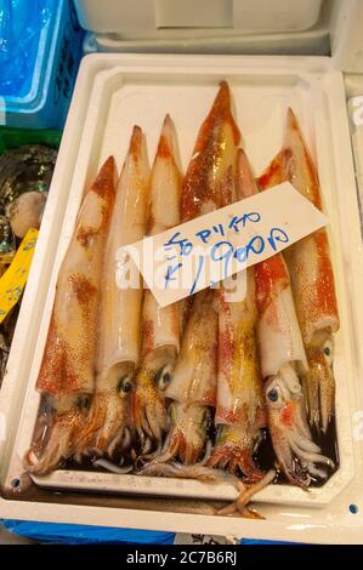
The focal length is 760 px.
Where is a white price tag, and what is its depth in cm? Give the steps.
Pixel: (222, 243)
Edges: (120, 284), (312, 206)
Span in the image = √((312 − 120)² + (284 − 206)²) = 207 px
Actual span ≈ 17.8 cm
Depth = focal length × actual span ÷ span in the image = 760 × 17.8 ÷ 207 = 65.4 cm
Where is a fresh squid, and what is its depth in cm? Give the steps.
Pixel: (200, 314)
Edges: (186, 460), (222, 81)
Span in the image = √((222 − 186)² + (460 − 81)²) = 381 px
Actual span ≈ 31.6 cm
Depth = focal length × actual span ÷ span in the image = 760 × 31.6 ÷ 381 = 63.0 cm
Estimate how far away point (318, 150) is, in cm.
74.2
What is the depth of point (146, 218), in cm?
69.4
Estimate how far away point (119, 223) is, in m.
0.68
